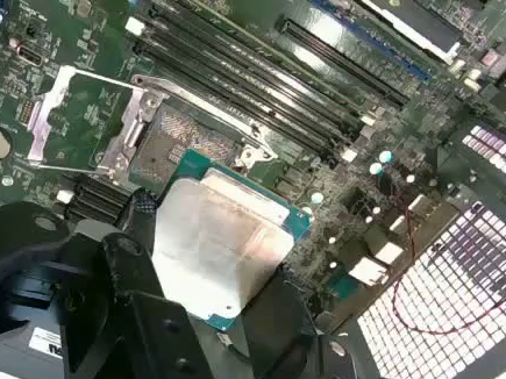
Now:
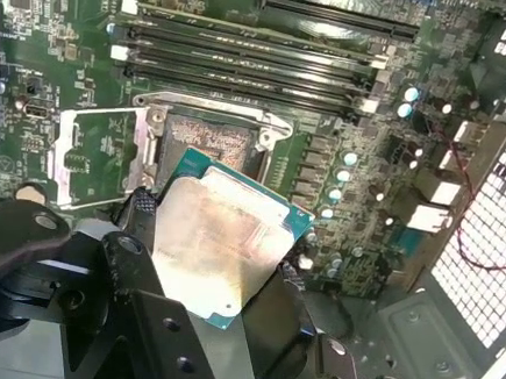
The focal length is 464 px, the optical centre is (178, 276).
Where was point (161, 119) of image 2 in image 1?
[154, 105]
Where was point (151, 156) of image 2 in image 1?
[133, 139]
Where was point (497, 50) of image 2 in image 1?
[464, 141]
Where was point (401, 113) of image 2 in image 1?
[372, 170]
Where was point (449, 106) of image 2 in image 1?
[413, 177]
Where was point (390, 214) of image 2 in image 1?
[335, 258]
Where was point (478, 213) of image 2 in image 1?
[412, 278]
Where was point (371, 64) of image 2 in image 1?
[361, 118]
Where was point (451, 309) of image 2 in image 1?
[368, 358]
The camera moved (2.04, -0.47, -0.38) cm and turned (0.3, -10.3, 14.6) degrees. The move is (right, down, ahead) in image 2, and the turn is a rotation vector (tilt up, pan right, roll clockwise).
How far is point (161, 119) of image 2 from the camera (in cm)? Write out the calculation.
Match in image 1: (154, 105)
Lens distortion: small
Corrected for the turn = (154, 105) rotated by (-0.3, 10.3, -14.6) degrees = (195, 109)
Disparity in x = 195 − 161 = 34 px
Pixels from centre = 195 − 178 = 17 px
Depth = (focal length × move right − pixels from centre × move ahead) ÷ disparity = (464 × 2.04 − 17 × (-0.38)) ÷ 34 = (946.56 − (-6.46)) ÷ 34 = 953.02 ÷ 34 = 28.0 cm
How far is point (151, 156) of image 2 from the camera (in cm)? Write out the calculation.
Match in image 1: (133, 139)
Lens distortion: small
Corrected for the turn = (133, 139) rotated by (-0.3, 10.3, -14.6) degrees = (183, 148)
Disparity in x = 183 − 151 = 32 px
Pixels from centre = 183 − 178 = 5 px
Depth = (focal length × move right − pixels from centre × move ahead) ÷ disparity = (464 × 2.04 − 5 × (-0.38)) ÷ 32 = (946.56 − (-1.9)) ÷ 32 = 948.46 ÷ 32 = 29.6 cm
